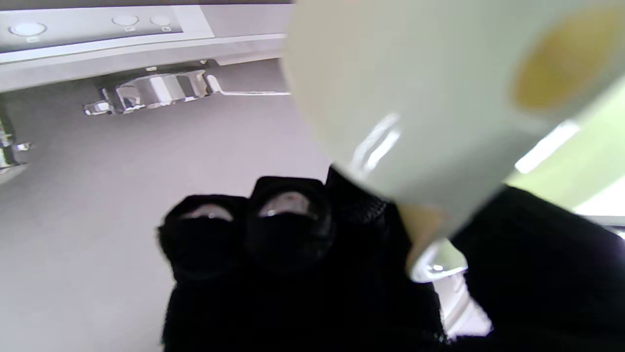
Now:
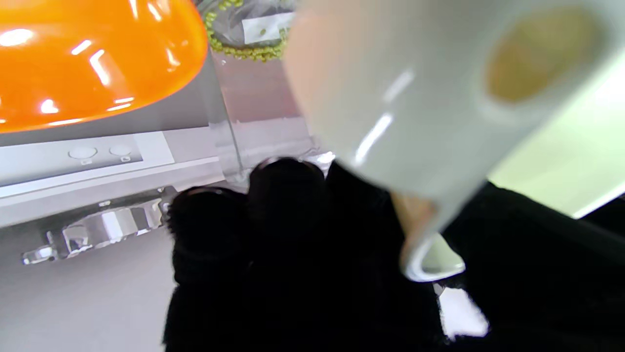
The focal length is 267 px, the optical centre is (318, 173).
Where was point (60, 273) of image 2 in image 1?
[120, 130]
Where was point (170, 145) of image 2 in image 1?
[209, 20]
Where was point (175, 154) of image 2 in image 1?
[214, 29]
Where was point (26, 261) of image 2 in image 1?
[87, 112]
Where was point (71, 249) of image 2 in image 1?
[126, 106]
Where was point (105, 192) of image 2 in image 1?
[150, 58]
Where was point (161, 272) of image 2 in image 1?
[212, 143]
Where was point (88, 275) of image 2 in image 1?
[145, 135]
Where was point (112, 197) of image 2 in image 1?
[158, 64]
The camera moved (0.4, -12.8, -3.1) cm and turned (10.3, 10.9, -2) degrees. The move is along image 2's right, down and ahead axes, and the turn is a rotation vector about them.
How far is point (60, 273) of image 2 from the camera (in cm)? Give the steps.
Match in image 1: (120, 130)
Lens distortion: small
Without the rotation = (120, 130) rotated by (-10.3, -10.9, 2) degrees = (33, 166)
Disparity in y = 166 − 273 = -107 px
Pixels from centre = 166 − 173 = -7 px
Depth = (focal length × move down − pixels from centre × move ahead) / disparity = (267 × (-12.8) − (-7) × (-3.1)) / (-107) = (-3417.6 − 21.7) / (-107) = -3439.3 / (-107) = 32.1 cm
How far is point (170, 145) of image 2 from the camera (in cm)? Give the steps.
Match in image 1: (209, 20)
Lens distortion: small
Without the rotation = (209, 20) rotated by (-10.3, -10.9, 2) degrees = (162, 63)
Disparity in y = 63 − 145 = -82 px
Pixels from centre = 63 − 173 = -110 px
Depth = (focal length × move down − pixels from centre × move ahead) / disparity = (267 × (-12.8) − (-110) × (-3.1)) / (-82) = (-3417.6 − 341) / (-82) = -3758.6 / (-82) = 45.8 cm
